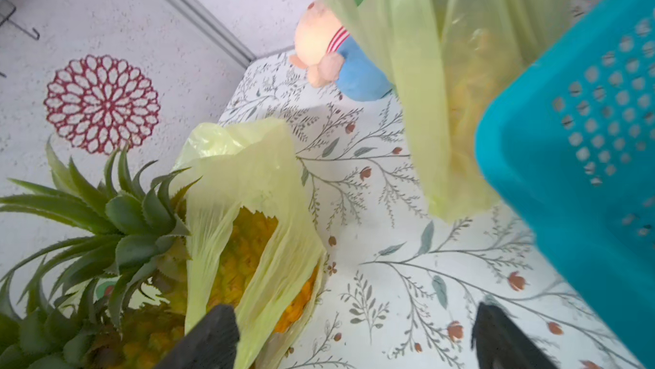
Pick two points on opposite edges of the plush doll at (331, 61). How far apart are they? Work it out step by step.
Actual span ≈ 13.1 cm
Endpoints: (299, 22), (364, 101)
Apparent span = √((364 − 299)² + (101 − 22)²) = 102 px
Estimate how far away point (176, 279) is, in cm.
23.4
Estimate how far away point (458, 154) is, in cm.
21.3
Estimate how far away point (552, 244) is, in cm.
12.6
